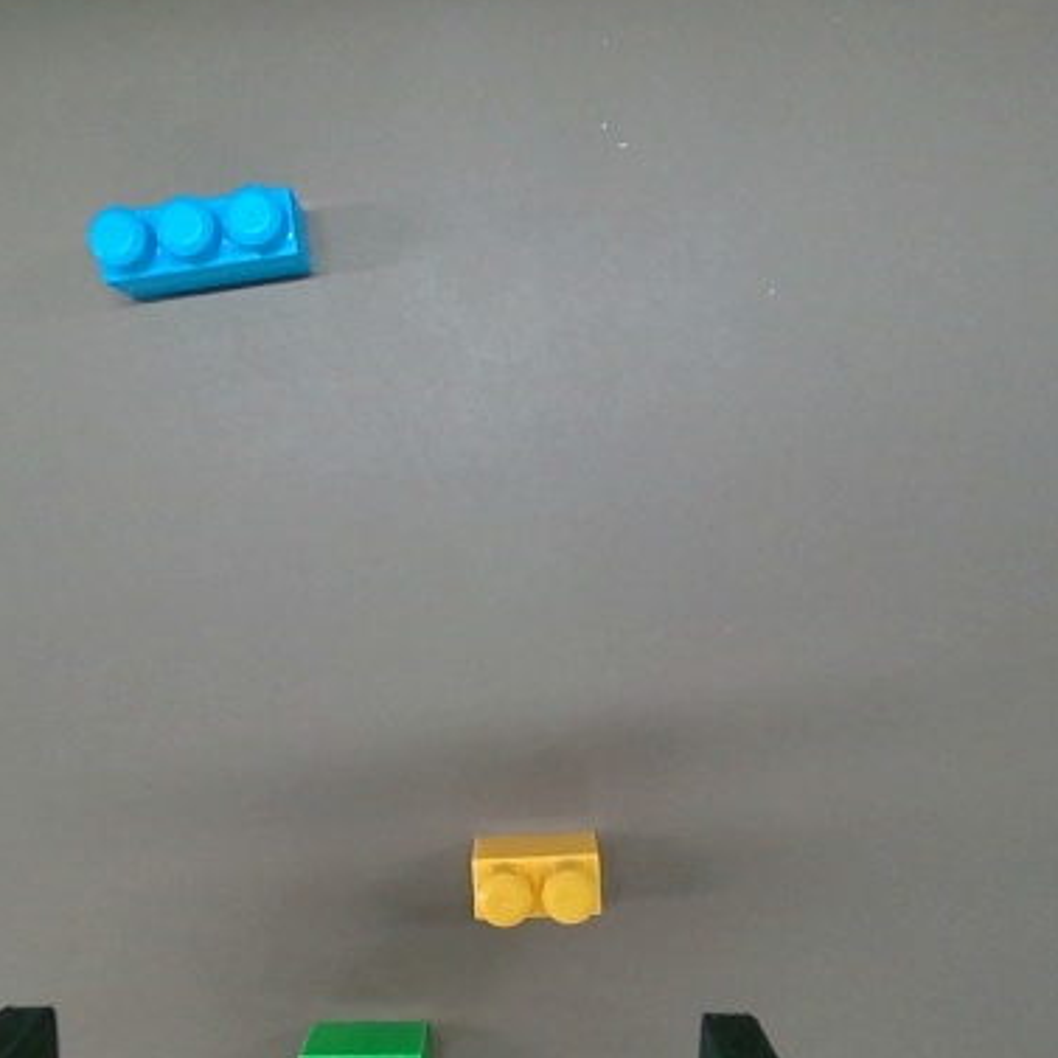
In this photo, the way the blue brick at (239, 237) must go, left or right, to reach the yellow block at (529, 874) is right.
Toward the blue brick at (239, 237), the yellow block at (529, 874) must move in the image in this vertical direction: up.
